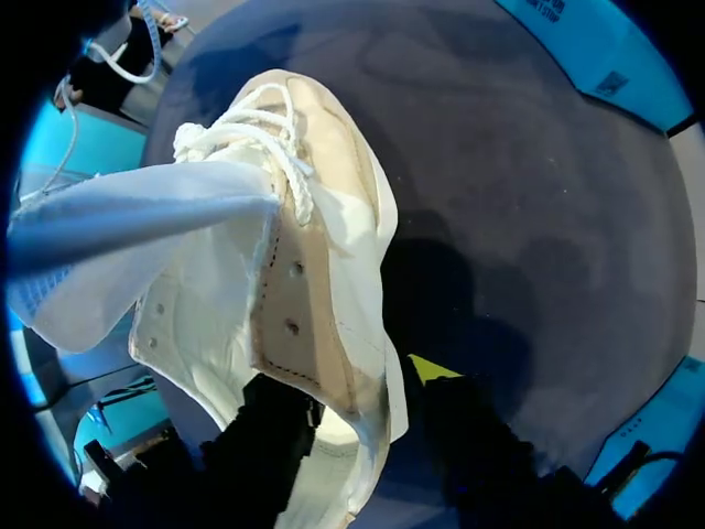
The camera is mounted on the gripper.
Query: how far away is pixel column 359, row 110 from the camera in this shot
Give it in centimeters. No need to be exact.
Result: 15 cm
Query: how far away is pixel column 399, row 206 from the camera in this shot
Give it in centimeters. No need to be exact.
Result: 15 cm
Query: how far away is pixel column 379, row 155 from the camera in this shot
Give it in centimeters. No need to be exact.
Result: 15 cm
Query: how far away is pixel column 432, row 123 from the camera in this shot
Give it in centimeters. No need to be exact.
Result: 14 cm
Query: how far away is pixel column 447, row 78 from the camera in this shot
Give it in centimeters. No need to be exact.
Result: 14 cm
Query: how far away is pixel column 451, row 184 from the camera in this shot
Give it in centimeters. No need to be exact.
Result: 14 cm
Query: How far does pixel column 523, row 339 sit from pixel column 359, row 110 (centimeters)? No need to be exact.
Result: 22 cm
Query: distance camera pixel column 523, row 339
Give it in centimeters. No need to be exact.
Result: 14 cm
